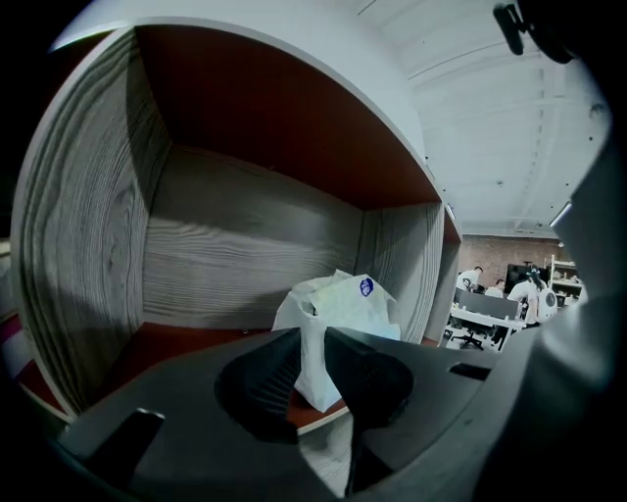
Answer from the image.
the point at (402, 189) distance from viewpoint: 154 millimeters
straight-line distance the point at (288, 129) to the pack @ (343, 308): 157 millimeters
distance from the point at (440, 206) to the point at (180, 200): 301 millimeters
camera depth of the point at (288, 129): 99 millimeters
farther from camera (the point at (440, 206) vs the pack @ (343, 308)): the point at (440, 206)
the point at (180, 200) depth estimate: 119 millimeters
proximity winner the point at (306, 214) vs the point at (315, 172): the point at (315, 172)
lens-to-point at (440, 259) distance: 151 millimeters
